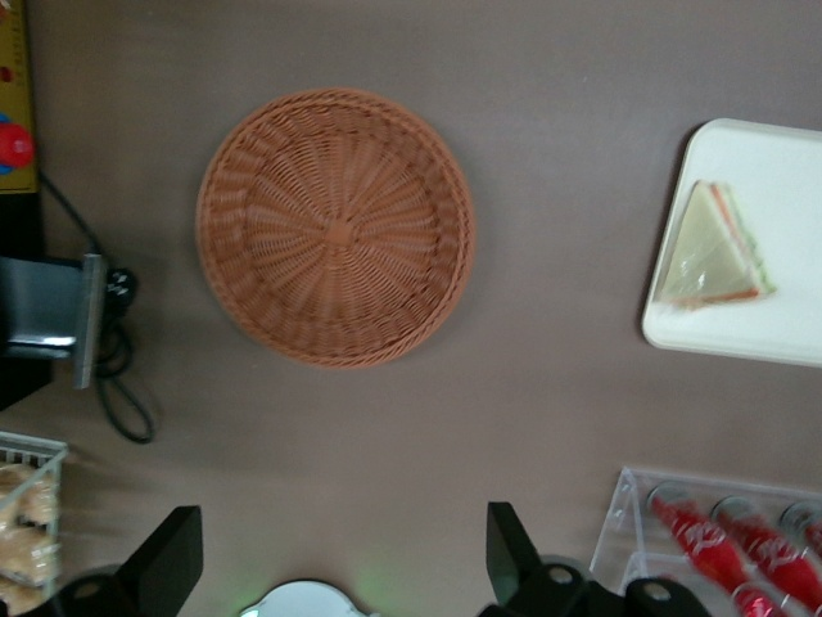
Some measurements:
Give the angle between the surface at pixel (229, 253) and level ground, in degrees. 53°
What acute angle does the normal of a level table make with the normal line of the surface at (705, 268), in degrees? 1°
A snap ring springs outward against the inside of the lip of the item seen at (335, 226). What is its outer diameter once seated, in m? 0.273 metres
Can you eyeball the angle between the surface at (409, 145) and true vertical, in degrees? 32°
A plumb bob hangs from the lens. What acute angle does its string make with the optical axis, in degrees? 15°
